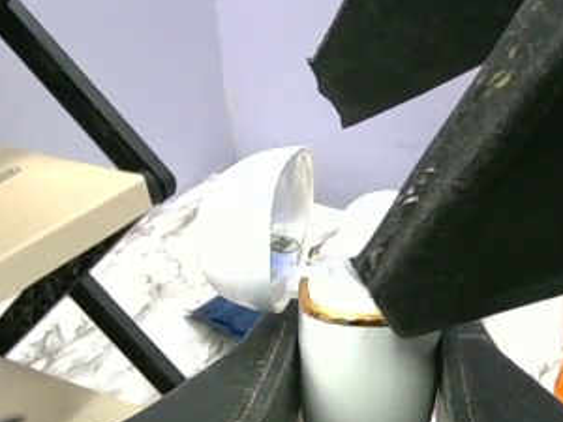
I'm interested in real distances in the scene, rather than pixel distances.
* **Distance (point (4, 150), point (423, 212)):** 476 mm
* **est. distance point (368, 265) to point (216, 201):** 29 mm
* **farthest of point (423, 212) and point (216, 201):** point (216, 201)
